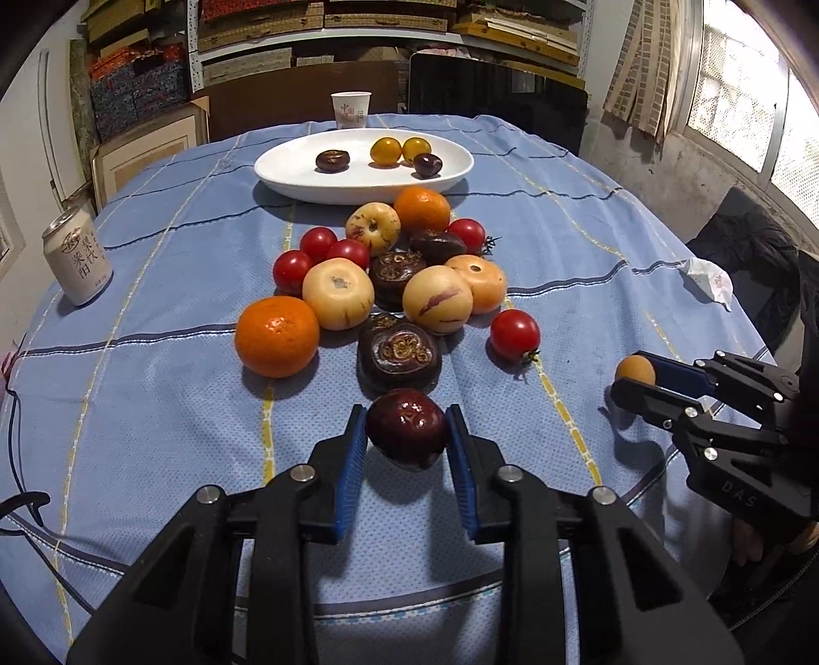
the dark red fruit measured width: 3.1 centimeters.
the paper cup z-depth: 44.7 centimeters.
